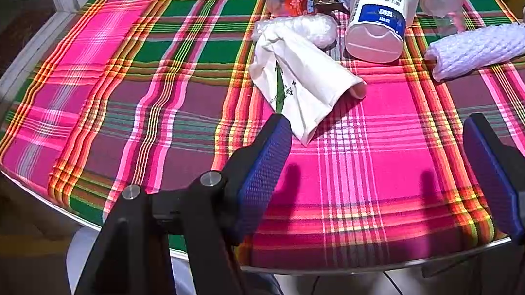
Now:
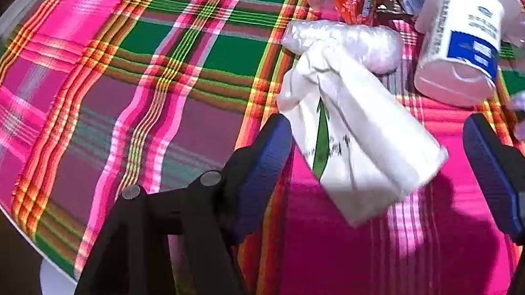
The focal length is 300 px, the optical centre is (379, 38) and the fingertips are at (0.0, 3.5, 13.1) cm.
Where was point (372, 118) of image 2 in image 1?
[305, 62]
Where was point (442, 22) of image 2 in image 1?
[358, 1]
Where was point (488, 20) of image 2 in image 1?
out of view
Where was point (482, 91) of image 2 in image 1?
[393, 43]
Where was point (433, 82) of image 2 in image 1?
[358, 45]
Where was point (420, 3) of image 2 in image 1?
out of view
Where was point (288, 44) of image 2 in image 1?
[256, 38]
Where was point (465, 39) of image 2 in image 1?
[372, 8]
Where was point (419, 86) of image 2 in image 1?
[350, 51]
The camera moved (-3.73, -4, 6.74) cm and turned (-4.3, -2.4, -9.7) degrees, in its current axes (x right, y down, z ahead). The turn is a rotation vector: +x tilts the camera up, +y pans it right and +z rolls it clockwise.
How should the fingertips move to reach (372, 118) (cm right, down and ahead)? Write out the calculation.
In image 1: (305, 62)
Lens distortion: small
Corrected for the turn = (305, 62) rotated by (4.3, 2.4, 9.7) degrees = (317, 28)
Shift in y = 28 - 118 = -90 px
Pixels from centre = 28 - 38 = -10 px
Depth = (focal length * move down - pixels from centre * move ahead) / shift = (300 * (-4) - (-10) * 6.74) / (-90) = (-1200 - (-67.4)) / (-90) = -1132.6 / (-90) = 12.6 cm
Right of the camera = (x - centre x) * depth / focal length = (372 - 379) * 12.6 / 300 = -0.3 cm
Down from the camera = (y - centre y) * depth / focal length = (118 - 38) * 12.6 / 300 = 3.4 cm
From the fingertips = (right, down, depth) - fingertips = (-0.3, 3.4, 12.6) - (0.0, 3.5, 13.1) = (-0.3, -0.1, -0.5) cm
Between the fingers? yes
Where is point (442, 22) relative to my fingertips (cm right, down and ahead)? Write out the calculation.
In image 1: (358, 1)
Lens distortion: small
Corrected for the turn = (358, 1) rotated by (4.3, 2.4, 9.7) degrees = (379, -24)
Shift in x = 379 - 442 = -63 px
Pixels from centre = 379 - 379 = 0 px
Depth = (focal length * move right - pixels from centre * move ahead) / shift = (300 * (-3.73) - 0 * 6.74) / (-63) = (-1119 - 0) / (-63) = -1119 / (-63) = 17.8 cm
Right of the camera = (x - centre x) * depth / focal length = (442 - 379) * 17.8 / 300 = 3.7 cm
Down from the camera = (y - centre y) * depth / focal length = (22 - 38) * 17.8 / 300 = -0.9 cm
From the fingertips = (right, down, depth) - fingertips = (3.7, -0.9, 17.8) - (0.0, 3.5, 13.1) = (3.7, -4.4, 4.7) cm
Between the fingers? no
